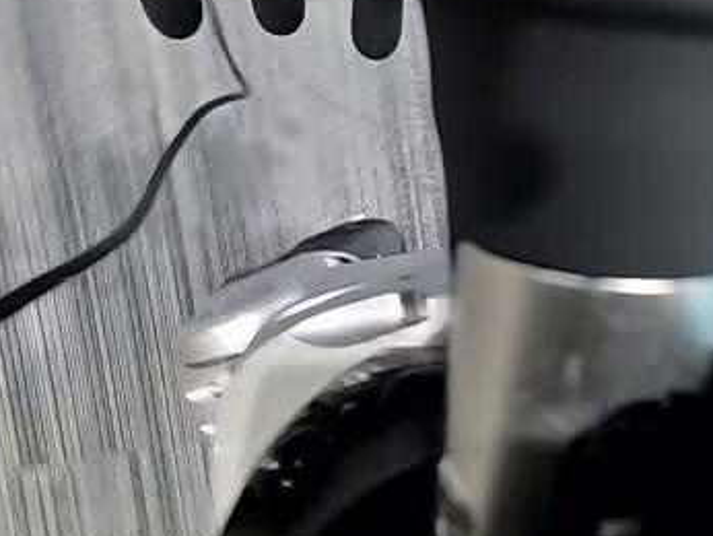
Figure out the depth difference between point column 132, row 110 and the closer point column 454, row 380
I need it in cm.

Roughly 56 centimeters farther from the camera.

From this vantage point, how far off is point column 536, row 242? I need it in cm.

Looks like 6 centimeters.

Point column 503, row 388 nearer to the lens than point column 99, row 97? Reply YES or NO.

YES

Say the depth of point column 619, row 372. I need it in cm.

It's about 7 centimeters away.

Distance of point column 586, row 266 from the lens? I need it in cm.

That's 6 centimeters.

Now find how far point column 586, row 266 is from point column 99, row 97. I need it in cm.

I'd say 66 centimeters.

